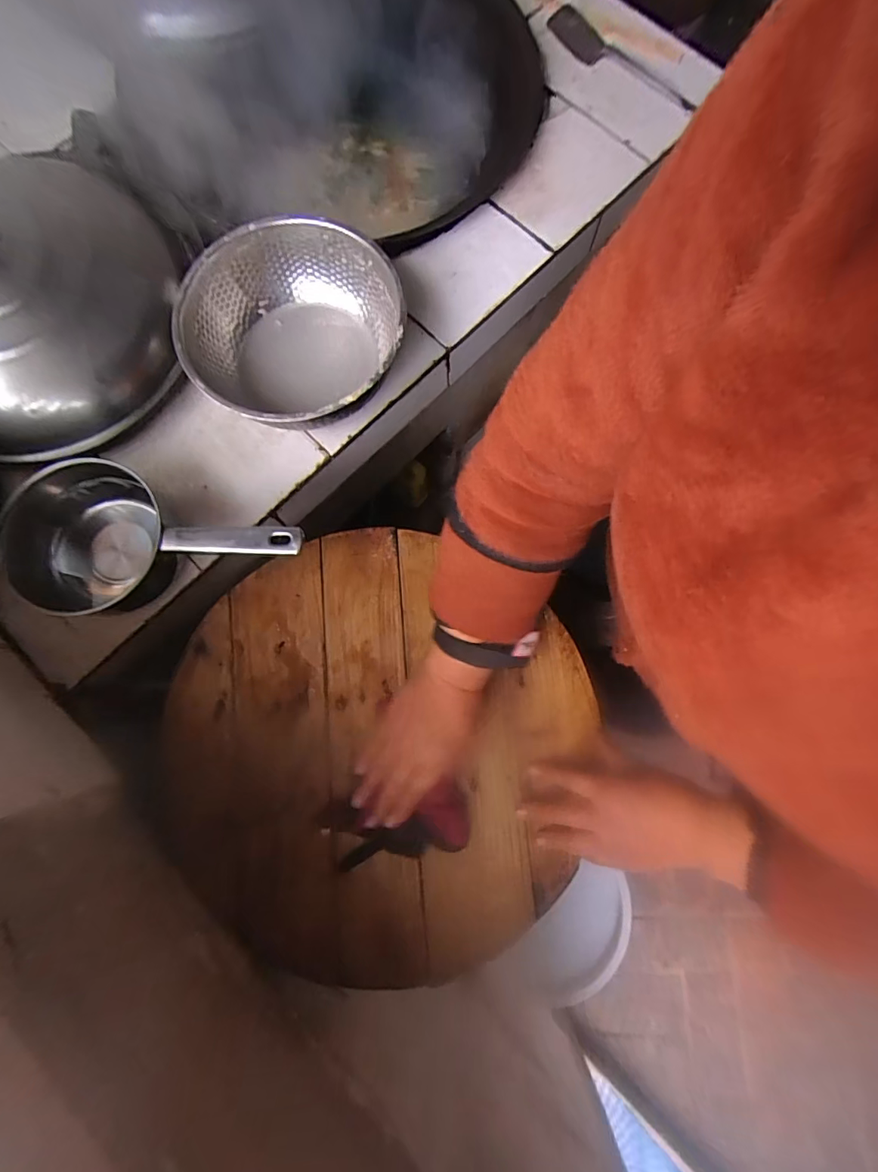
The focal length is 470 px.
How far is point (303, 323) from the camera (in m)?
0.494
